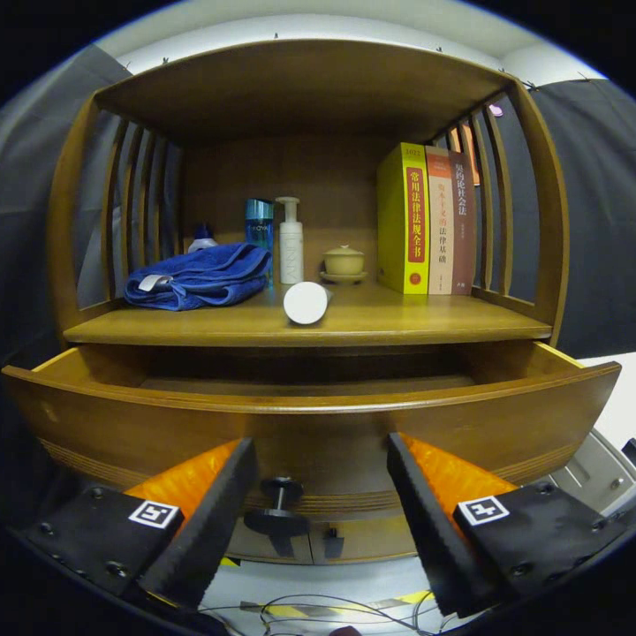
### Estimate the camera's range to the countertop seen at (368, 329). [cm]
23.4

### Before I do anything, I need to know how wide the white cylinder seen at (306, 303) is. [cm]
3.6

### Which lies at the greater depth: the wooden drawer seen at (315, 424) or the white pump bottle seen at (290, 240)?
white pump bottle

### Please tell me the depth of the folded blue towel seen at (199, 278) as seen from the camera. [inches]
12.1

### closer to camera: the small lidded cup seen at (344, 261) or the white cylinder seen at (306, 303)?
white cylinder

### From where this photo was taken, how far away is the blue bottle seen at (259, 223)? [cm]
45.8

